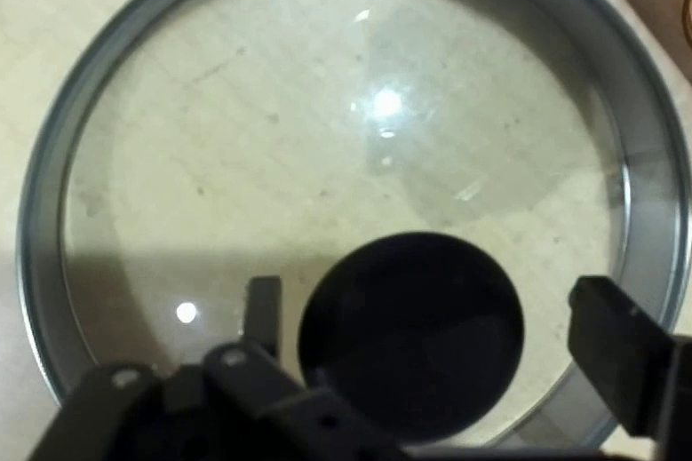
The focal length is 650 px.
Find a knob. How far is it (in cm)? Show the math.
Location: (415, 332)
Endpoints: (326, 275), (507, 387)
Apparent span = sqrt((507 - 326)^2 + (387 - 275)^2) = 213 px
Actual span ≈ 5.2 cm
Distance from the camera = focal length * actual span / apparent span = 650 * 5.2 / 213 = 15.9 cm
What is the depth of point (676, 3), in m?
1.078
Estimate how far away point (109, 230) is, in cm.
22.5
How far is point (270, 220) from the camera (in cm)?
23.0
